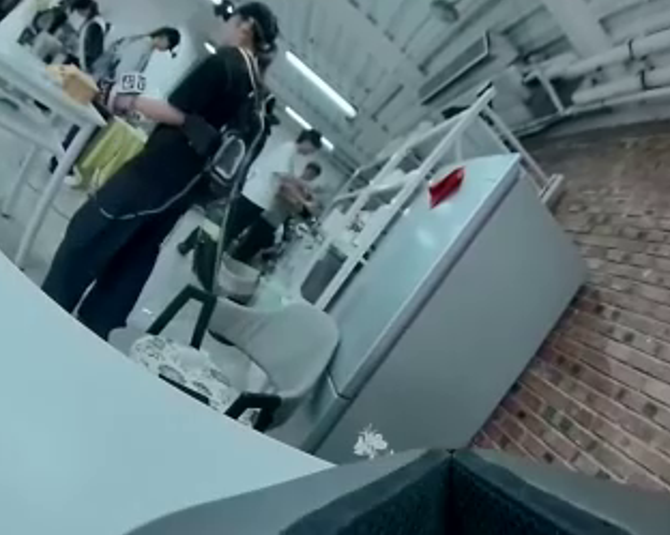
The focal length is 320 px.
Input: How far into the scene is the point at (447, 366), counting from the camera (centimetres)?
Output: 91.1 cm
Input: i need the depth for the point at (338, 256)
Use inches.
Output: 83.0 in
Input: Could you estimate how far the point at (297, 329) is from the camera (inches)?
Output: 43.4 in
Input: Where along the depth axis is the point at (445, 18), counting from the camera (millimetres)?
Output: 1685 mm
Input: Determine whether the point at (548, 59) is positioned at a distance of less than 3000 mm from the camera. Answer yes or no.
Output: yes
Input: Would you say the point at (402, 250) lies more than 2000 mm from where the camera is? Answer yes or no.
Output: no
